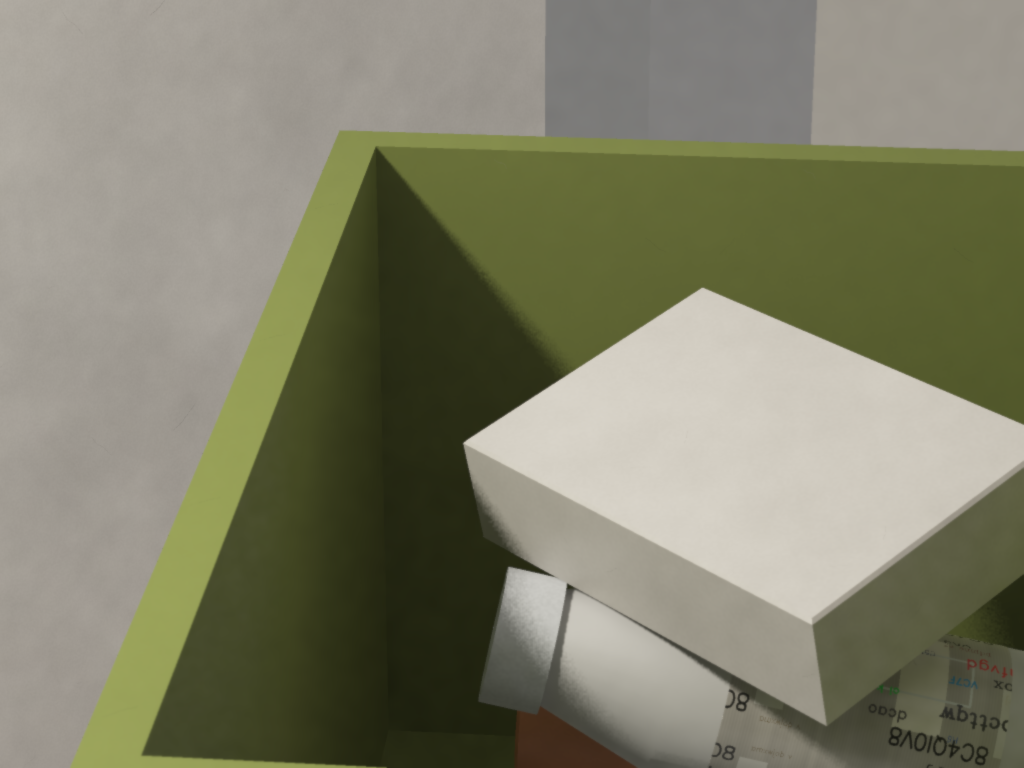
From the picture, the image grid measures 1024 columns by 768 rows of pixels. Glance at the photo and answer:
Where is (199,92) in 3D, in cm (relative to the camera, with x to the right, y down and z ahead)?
(-12.2, -11.4, 114.5)

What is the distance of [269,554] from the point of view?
58.2 centimetres

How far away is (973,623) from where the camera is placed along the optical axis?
29.84 inches

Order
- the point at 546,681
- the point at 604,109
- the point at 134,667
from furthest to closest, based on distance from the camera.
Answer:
the point at 604,109 > the point at 546,681 > the point at 134,667

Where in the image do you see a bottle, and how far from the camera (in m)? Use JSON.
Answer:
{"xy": [730, 715], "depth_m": 0.617}

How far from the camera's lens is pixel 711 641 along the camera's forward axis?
60.0 centimetres

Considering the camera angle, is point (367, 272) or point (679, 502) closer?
point (679, 502)

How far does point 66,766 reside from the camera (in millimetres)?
1210

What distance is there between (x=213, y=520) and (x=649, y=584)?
0.359ft

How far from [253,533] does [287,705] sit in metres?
0.063

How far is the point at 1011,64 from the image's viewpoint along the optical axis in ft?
10.366

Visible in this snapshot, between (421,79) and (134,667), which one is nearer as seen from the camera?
(134,667)

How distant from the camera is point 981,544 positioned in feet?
1.958

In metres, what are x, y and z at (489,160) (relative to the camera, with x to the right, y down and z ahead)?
(-0.005, -0.055, 0.716)

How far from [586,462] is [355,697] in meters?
0.125

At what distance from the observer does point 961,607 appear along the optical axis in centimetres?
59.9

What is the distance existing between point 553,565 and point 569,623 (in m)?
0.015

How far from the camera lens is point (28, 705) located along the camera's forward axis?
1.186 metres
